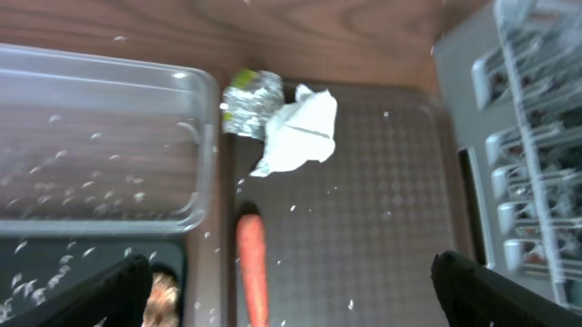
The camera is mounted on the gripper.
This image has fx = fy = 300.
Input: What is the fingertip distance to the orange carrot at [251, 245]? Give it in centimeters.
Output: I'd put it at 20.3 cm.
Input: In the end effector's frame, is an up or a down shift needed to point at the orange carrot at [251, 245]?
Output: Go down.
